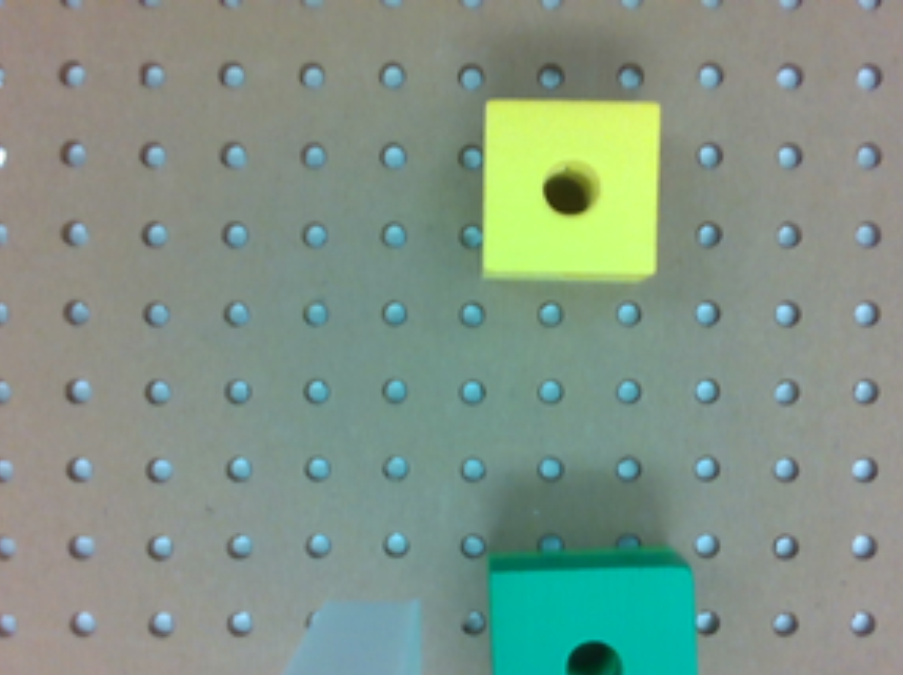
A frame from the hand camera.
the yellow block at (569, 165) est. width ... 0.049 m
viewer distance to the yellow block at (569, 165) ... 0.287 m
